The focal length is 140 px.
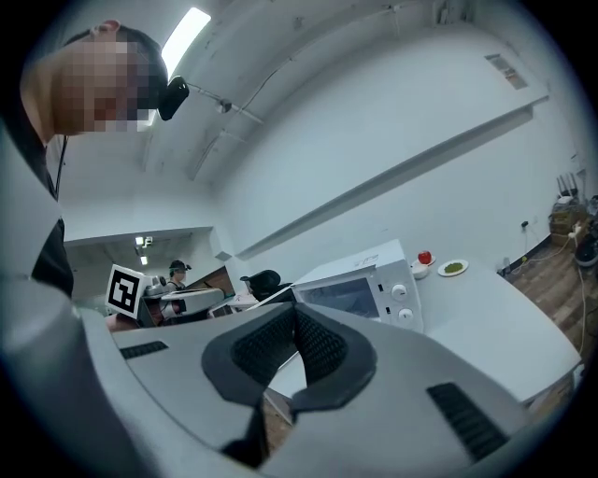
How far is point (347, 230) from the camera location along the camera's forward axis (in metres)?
1.488

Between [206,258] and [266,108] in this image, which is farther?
[206,258]

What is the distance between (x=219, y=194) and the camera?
250.0 cm

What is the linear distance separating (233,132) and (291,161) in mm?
1147

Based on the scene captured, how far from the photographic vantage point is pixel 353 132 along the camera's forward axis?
1185mm

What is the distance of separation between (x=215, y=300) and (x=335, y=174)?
4.785 feet

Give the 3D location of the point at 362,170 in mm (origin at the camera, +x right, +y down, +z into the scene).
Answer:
(615, -609, 1215)

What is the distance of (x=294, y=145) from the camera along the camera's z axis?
60.97 inches

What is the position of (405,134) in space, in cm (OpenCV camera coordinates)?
(98.1, -90.7, 94.4)

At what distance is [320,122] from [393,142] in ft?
2.671

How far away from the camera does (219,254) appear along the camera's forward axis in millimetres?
2397

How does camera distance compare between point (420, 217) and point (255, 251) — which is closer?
point (420, 217)

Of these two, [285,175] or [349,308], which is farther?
[285,175]

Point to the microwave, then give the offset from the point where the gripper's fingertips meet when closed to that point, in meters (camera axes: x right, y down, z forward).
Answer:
[360, 286], offset (0.323, 0.212, 0.550)

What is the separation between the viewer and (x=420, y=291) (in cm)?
47.8

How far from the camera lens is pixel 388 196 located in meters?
1.226

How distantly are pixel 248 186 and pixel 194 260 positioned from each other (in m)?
2.975

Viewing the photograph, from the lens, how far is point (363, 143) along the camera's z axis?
116.1 centimetres
